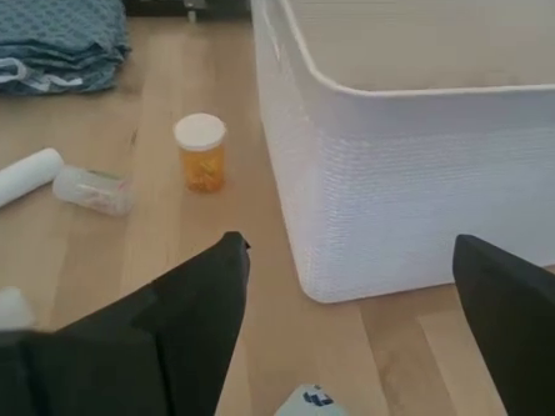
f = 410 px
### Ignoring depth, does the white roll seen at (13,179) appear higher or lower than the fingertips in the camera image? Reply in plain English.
The white roll seen at (13,179) is higher in the camera image.

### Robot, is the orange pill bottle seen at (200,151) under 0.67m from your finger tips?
Yes.

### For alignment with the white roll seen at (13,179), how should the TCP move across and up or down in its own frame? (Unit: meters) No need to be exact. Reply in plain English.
The in-plane displacement from the gripper axis to the white roll seen at (13,179) amounts to 0.28m to the left and 0.06m down.

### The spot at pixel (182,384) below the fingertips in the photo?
Yes.

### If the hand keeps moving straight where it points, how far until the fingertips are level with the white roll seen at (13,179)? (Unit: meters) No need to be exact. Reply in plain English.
The gripper's remaining advance to be level with the white roll seen at (13,179) is 0.24m.

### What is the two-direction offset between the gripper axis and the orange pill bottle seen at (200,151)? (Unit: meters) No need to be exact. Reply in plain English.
Aligning the claw with the orange pill bottle seen at (200,151) in the tool frame takes 0.11m to the left and 0.04m down.

